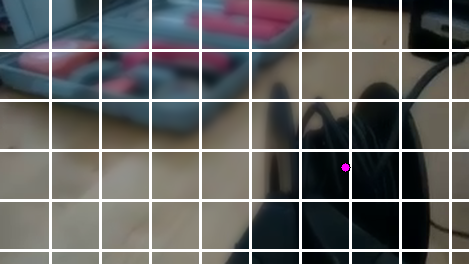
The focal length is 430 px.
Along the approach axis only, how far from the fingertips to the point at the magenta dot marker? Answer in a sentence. The approach depth from the fingertips to the point at the magenta dot marker is about 18 mm.
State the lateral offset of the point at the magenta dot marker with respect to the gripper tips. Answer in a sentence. Lining my fingers up with the point at the magenta dot marker takes a sideways move of 14 mm to the right.
